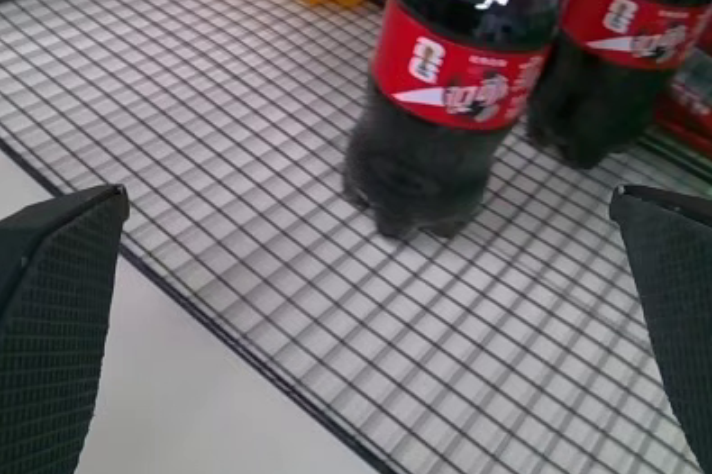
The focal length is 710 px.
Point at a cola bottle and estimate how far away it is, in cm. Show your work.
Pixel: (464, 58)
Edge pixels: (386, 6), (542, 62)
Size in pixels = sqrt((542 - 386)^2 + (62 - 6)^2) = 166 px
Actual size: about 5.8 cm
Distance = focal length * actual size / size in pixels = 710 * 5.8 / 166 = 24.8 cm
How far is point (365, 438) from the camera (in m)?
0.23
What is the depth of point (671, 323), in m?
0.09
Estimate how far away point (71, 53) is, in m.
0.35
